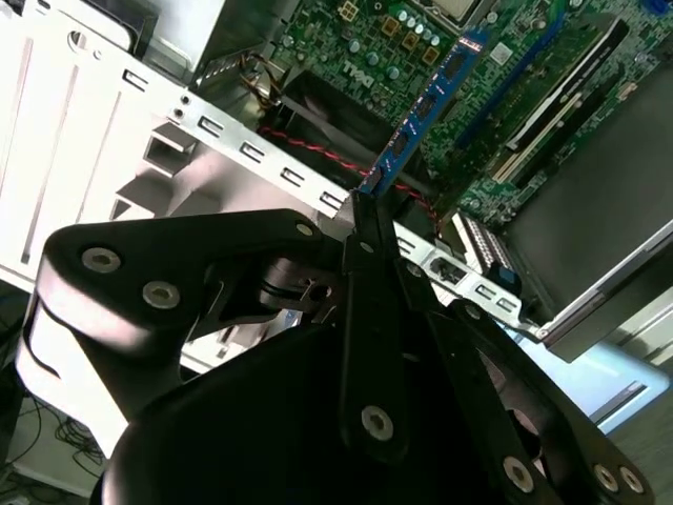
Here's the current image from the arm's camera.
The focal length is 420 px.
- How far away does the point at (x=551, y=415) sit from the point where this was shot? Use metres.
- around 0.094m
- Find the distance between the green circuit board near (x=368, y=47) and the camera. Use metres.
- around 0.311m
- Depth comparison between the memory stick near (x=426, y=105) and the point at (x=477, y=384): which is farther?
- the memory stick near (x=426, y=105)
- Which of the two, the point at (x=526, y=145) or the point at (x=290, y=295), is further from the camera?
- the point at (x=526, y=145)
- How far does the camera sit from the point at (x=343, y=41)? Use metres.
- around 0.310m
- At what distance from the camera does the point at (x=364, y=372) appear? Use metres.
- around 0.073m
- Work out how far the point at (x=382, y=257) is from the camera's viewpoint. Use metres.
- around 0.129m
